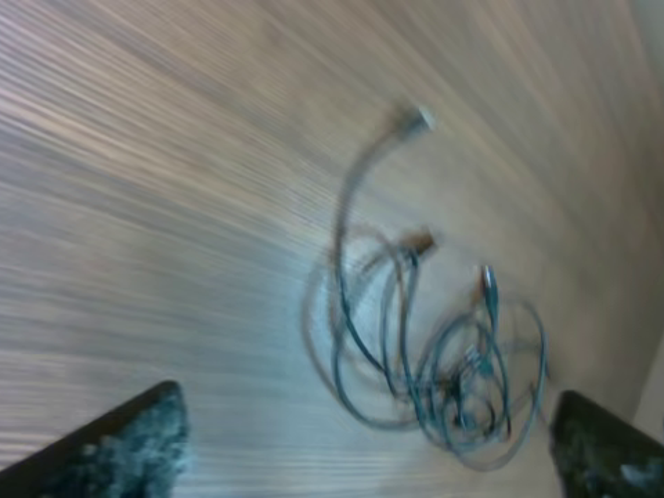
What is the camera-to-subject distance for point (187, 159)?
22.2cm

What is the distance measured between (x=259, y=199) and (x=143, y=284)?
0.071 m

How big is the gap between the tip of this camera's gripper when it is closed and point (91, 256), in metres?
0.162

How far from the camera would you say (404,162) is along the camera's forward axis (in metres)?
0.305

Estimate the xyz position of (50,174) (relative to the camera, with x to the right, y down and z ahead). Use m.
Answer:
(-0.113, -0.030, 0.192)

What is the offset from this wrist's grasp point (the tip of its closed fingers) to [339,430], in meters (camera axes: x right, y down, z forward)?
(-0.002, 0.097, 0.228)

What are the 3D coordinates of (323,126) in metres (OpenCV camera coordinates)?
(-0.005, -0.071, 0.261)

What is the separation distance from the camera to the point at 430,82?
11.92 inches

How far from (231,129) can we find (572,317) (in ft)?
1.558

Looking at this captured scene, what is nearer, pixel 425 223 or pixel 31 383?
pixel 31 383

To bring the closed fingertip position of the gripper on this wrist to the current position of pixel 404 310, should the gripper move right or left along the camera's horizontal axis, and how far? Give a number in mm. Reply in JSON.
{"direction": "right", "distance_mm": 47}

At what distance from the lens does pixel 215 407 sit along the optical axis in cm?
25.9

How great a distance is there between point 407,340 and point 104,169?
0.237 meters

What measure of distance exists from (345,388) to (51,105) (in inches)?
9.22

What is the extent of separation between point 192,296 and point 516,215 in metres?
0.297

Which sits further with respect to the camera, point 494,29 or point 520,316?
point 520,316

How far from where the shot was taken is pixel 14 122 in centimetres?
18.2

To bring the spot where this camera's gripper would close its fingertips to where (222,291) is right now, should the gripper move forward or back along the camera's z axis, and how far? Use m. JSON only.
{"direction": "forward", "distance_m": 0.152}

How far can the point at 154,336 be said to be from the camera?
231mm

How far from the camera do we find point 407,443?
1.228 ft

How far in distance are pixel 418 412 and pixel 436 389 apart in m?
0.026

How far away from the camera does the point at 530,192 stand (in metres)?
0.406

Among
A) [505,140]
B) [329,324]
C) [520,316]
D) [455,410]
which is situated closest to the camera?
[329,324]

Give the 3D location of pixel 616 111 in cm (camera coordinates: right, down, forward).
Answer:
(32.3, -15.7, 47.8)

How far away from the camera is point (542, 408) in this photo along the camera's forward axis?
0.526m

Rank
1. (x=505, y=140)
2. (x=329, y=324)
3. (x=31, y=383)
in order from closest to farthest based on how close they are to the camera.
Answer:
(x=31, y=383) → (x=329, y=324) → (x=505, y=140)

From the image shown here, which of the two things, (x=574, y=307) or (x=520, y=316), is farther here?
(x=574, y=307)
